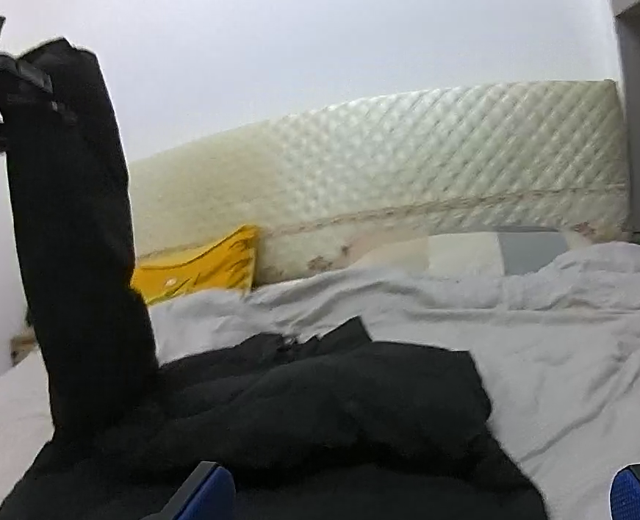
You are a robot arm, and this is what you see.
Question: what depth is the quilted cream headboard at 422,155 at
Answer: Around 129.2 centimetres.

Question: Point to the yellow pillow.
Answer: 200,272

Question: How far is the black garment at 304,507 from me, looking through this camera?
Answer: Around 34.3 centimetres.

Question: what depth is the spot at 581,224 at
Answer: Around 119.5 centimetres.

